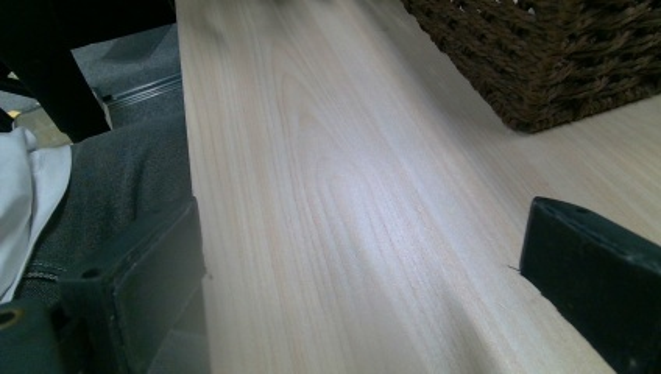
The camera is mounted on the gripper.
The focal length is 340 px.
Q1. If I'm looking through this camera, how far away is the point at [365, 91] in meters? Roughly is fine.
A1. 0.21

Q2. Determine whether the point at [142, 270] is positioned farther from the camera than the point at [574, 340].
A2. No.

Q3. What's the distance from my viewpoint to the point at [427, 128] in meters? Roughly is fine.
A3. 0.19

